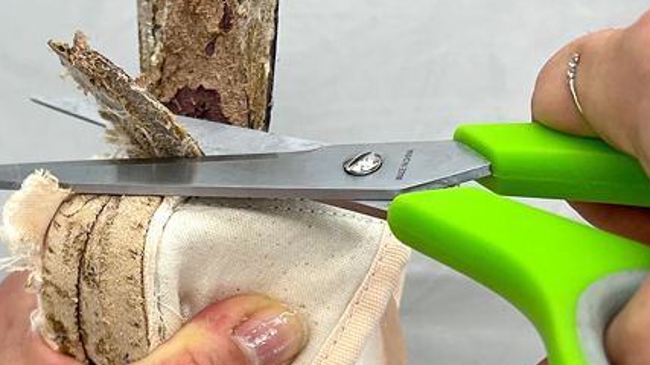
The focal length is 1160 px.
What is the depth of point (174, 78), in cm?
31.1
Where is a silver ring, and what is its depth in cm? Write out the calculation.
Location: (573, 85)
Edges: (573, 53), (588, 123)
Span in pixels = sqrt((588 - 573)^2 + (123 - 53)^2) = 72 px
Real span ≈ 1.5 cm
Depth = focal length * real span / span in pixels = 1160 * 1.5 / 72 = 24.2 cm
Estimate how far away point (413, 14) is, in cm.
41.7
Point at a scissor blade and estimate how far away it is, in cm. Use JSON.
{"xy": [259, 172], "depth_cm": 27.3}
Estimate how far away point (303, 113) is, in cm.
41.5
